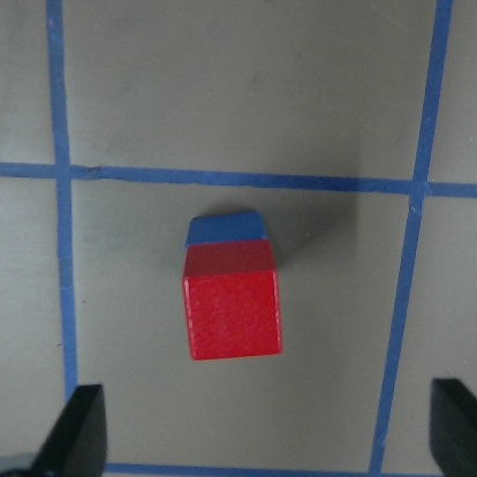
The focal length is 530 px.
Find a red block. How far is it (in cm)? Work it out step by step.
Position in the image: (234, 313)
Edges: (227, 242), (236, 357)
Size in the image = sqrt((236 - 227)**2 + (357 - 242)**2) = 115 px
Actual size ~ 6.4 cm
Depth = focal length * actual size / size in the image = 530 * 6.4 / 115 = 29.5 cm
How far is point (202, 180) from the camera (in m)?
0.357
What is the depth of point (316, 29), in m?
0.330
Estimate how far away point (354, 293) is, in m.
0.379
